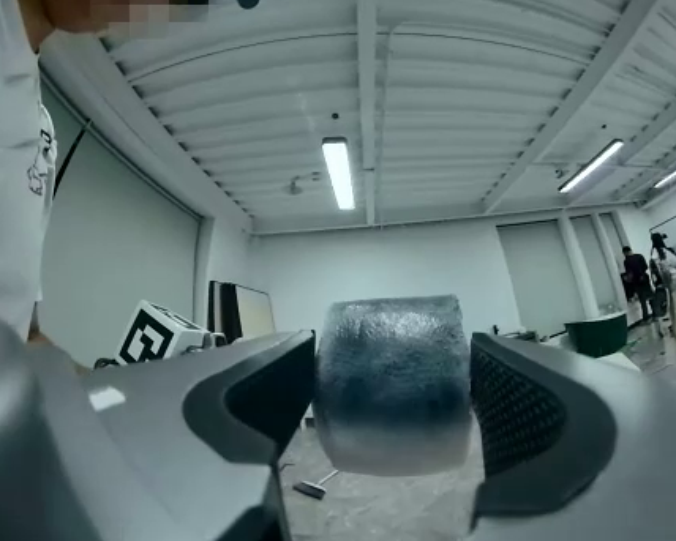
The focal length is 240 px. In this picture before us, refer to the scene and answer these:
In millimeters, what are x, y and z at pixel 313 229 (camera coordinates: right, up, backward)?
(-412, 662, -3939)

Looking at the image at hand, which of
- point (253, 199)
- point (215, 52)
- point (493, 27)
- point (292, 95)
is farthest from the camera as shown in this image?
point (253, 199)

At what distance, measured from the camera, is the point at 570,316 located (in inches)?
126.92

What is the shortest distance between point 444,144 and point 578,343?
3867 mm

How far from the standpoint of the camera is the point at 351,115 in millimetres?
1838

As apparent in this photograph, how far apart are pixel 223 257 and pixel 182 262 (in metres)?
0.608

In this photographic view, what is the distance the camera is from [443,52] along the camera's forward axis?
3.721 ft

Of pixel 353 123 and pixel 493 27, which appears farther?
pixel 353 123

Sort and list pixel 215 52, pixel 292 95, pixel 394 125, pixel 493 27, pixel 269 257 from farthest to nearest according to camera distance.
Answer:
pixel 269 257, pixel 394 125, pixel 292 95, pixel 215 52, pixel 493 27

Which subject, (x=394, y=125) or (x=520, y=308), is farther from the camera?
(x=520, y=308)

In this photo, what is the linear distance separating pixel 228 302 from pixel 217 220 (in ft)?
3.606

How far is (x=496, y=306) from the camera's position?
3.358 m

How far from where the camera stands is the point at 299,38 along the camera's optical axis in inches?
45.36

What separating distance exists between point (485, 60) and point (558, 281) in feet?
14.053

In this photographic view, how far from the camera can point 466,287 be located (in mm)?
3511

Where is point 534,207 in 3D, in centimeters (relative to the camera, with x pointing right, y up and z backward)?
(360.7, 104.3, -335.1)

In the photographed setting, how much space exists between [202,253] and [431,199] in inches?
131.49

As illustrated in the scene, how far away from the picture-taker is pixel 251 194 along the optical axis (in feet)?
10.623

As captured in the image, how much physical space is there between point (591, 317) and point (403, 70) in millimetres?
5201

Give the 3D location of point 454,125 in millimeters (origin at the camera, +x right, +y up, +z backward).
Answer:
(1096, 1405, -1848)

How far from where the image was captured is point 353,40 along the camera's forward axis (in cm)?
114.2

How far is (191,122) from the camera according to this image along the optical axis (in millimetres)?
1886

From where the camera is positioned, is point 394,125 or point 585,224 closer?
point 394,125
